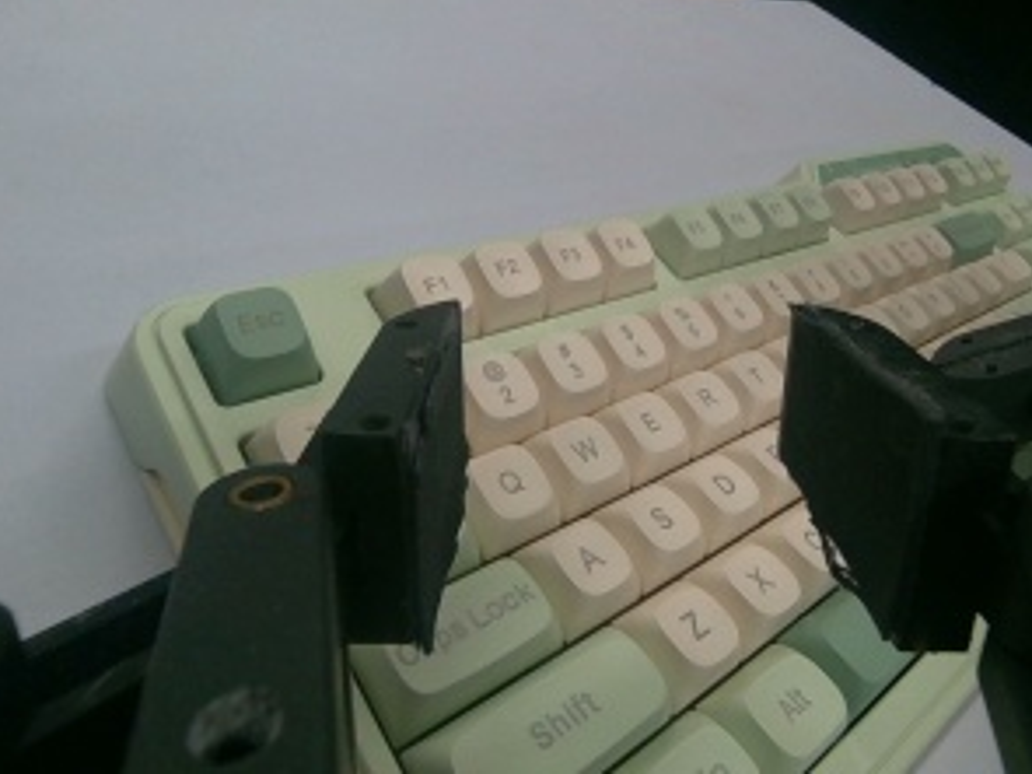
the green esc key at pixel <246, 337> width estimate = 19 millimetres
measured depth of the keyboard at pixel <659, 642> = 125 millimetres
